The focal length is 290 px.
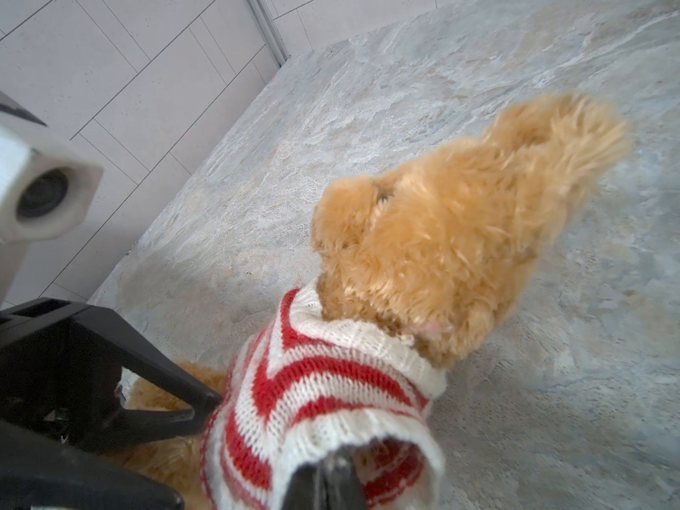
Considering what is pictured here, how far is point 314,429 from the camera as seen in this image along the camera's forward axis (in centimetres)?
7.6

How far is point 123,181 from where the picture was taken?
57.8 cm

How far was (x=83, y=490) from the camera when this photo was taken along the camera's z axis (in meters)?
0.07

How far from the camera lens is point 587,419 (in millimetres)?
158

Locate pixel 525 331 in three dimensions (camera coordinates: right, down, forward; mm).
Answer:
(118, 47, 193)

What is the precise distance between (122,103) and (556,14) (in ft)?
2.33

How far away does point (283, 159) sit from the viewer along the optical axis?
1.514 ft

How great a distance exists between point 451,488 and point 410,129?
33.3 centimetres

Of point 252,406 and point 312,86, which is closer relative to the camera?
point 252,406

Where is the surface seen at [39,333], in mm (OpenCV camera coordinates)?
(-129, 31, 111)

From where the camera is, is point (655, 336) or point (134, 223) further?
point (134, 223)

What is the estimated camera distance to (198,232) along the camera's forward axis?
1.484 ft

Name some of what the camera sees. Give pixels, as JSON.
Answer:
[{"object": "red-and-white striped sweater", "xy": [322, 388]}]

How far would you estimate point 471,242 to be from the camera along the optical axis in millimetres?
114

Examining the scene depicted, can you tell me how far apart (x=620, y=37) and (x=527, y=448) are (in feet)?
1.18

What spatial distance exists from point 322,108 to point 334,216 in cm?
44.1

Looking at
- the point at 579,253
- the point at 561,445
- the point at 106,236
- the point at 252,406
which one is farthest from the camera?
the point at 106,236

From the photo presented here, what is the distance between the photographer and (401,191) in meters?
0.12
